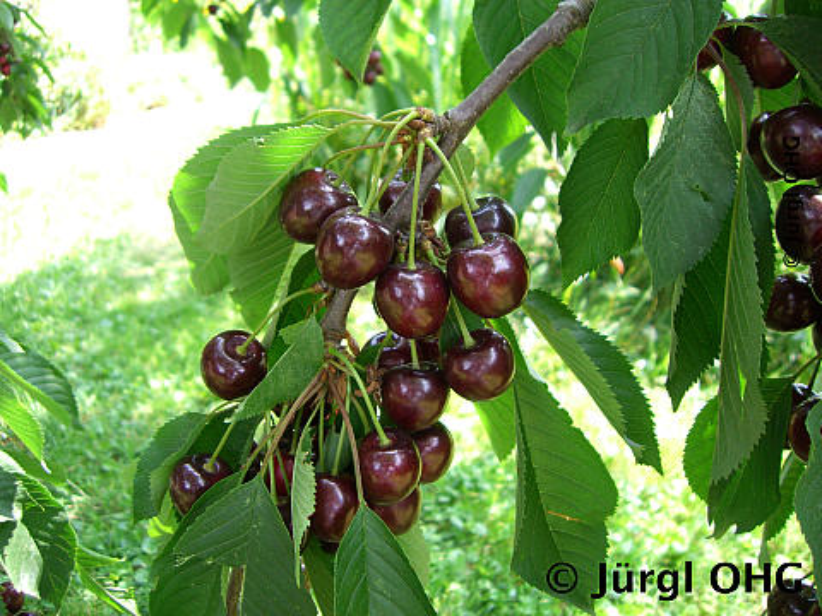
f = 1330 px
From the look of it, the dark red cherry at pixel 490,276 is 41.3 centimeters from the camera.
Looking through the camera, the green leaf at pixel 738,346 is about 40.4 centimeters away.
The cherry stem at pixel 415,207 lies at roughly 41.1 centimeters from the camera.
Looking through the camera, the point at 634,26 is about 40.1 centimeters away.
The z-distance from the camera to the point at 403,408 is 43.7 centimeters.
